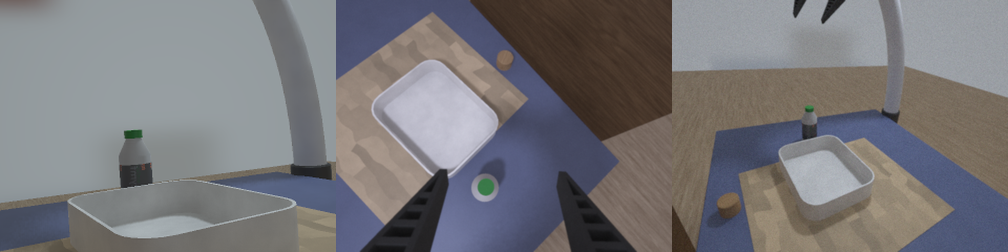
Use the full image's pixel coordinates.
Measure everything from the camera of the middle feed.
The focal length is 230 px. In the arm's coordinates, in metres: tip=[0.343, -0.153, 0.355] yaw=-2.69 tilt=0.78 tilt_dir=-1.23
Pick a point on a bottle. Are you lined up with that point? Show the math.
Bottle: pixel (484, 187)
Where the gripper would land, going straight down: (486, 186)
Gap right in the image ≈ -0.003 m
Gap up in the image ≈ -0.002 m
Image right, in the arm's axes = (cos(yaw), sin(yaw)) = (cos(-2.69), sin(-2.69)) = (-0.900, -0.436)
Image up, in the arm's axes = (-sin(yaw), cos(yaw)) = (0.436, -0.900)
Move = gap right × image right + gap up × image up = -0.003 × (-0.900, -0.436) + (-0.002) × (0.436, -0.900) = (0.002, 0.003) m
Goal = tip + move = (0.343, -0.153) + (0.002, 0.003) = (0.345, -0.150) m
Length of the move = √(0.002² + 0.003²) = 0.004 m
Lined up (within 0.02 m)? 0.004 < 0.02, so yes
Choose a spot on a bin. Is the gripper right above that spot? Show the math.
Bin: pixel (435, 118)
Where the gripper would land, going straight down: (486, 186)
Gap right in the image ≈ -0.126 m
Gap up in the image ≈ 0.162 m
Image right, in the arm's axes = (cos(yaw), sin(yaw)) = (cos(-2.69), sin(-2.69)) = (-0.900, -0.436)
Image up, in the arm's axes = (-sin(yaw), cos(yaw)) = (0.436, -0.900)
Move = gap right × image right + gap up × image up = -0.126 × (-0.900, -0.436) + 0.162 × (0.436, -0.900) = (0.184, -0.091) m
Goal = tip + move = (0.343, -0.153) + (0.184, -0.091) = (0.527, -0.244) m
Length of the move = √(0.184² + (-0.091)²) = 0.205 m
Lined up (within 0.02 m)? 0.205 ≥ 0.02, so no
